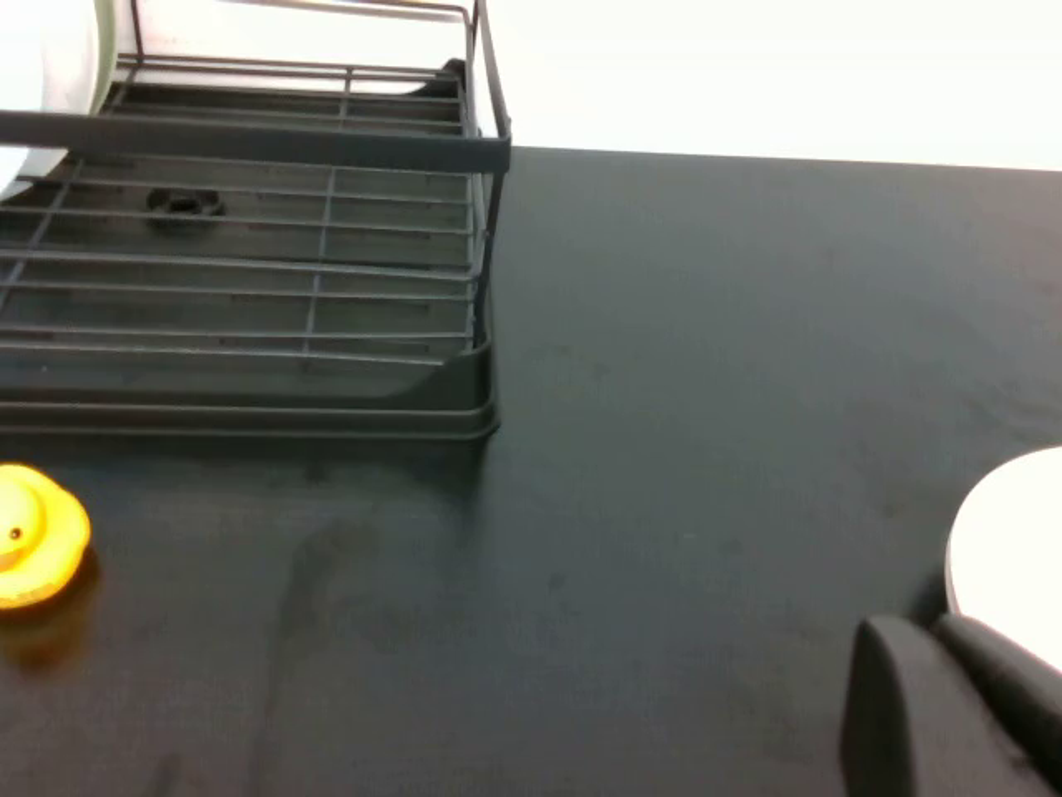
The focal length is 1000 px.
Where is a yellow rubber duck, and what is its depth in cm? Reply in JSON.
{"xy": [45, 527], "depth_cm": 34.1}
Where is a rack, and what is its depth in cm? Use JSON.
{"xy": [253, 253], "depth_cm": 49.3}
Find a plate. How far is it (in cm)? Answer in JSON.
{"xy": [63, 82], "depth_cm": 45.3}
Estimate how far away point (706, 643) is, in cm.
36.1
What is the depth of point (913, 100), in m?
0.656
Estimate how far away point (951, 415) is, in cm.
47.3
